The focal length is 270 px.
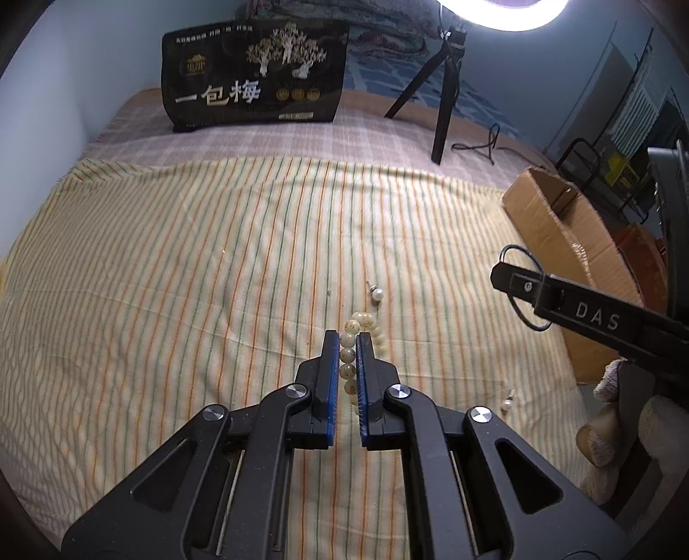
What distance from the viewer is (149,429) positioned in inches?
4.32

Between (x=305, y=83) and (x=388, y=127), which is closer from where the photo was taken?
(x=305, y=83)

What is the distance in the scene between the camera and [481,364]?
0.177 meters

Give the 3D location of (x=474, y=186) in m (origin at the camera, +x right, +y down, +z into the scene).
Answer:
(0.167, -0.111, 0.302)

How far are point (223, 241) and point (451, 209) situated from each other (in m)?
0.226

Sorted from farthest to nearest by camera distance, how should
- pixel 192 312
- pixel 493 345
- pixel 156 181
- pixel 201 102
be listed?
pixel 201 102 → pixel 156 181 → pixel 493 345 → pixel 192 312

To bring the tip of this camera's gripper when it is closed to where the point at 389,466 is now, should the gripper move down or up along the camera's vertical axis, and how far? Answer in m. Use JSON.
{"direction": "down", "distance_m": 0.085}

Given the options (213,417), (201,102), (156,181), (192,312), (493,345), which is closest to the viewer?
(213,417)

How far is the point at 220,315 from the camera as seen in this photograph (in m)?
0.162

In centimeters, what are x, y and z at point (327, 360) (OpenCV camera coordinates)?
(-0.7, 3.3, 9.6)

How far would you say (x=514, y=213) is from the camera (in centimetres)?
27.7

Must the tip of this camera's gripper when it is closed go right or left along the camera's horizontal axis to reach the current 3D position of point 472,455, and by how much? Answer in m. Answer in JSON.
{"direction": "right", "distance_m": 0.035}

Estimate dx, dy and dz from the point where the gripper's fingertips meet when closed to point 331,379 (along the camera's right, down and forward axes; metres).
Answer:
(-0.004, 0.002, -0.045)

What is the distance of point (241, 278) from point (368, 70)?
0.751 meters

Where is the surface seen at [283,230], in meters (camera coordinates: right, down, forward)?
(-0.050, -0.034, 0.210)

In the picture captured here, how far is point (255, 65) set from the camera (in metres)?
0.237

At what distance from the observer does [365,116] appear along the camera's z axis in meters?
0.362

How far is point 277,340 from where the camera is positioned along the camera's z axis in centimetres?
16.3

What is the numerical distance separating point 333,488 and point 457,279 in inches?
7.42

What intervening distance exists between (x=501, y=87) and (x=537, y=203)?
67.65 inches

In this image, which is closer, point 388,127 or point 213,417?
point 213,417

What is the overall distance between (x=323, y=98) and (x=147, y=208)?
253mm

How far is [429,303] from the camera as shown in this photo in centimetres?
19.7

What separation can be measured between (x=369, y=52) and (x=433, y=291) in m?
1.040

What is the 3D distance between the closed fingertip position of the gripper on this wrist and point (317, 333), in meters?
0.044

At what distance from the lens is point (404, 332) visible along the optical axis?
0.181m

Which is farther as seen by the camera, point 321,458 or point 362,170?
point 362,170
